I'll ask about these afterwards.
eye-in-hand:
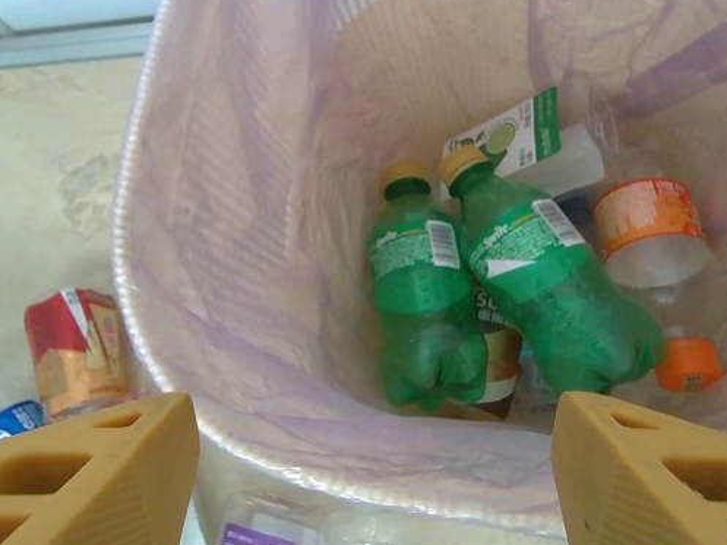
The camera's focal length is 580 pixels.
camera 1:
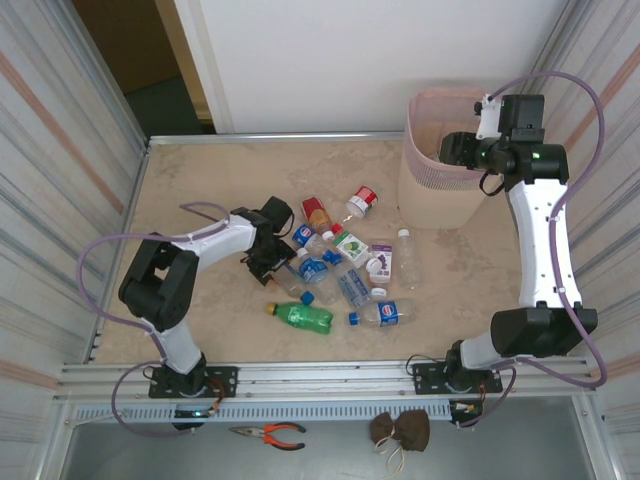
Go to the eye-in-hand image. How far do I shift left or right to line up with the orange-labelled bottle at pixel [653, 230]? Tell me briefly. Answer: 153mm right or so.
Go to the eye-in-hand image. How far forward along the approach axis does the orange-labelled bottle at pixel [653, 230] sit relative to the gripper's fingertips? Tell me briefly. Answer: About 214mm along the axis.
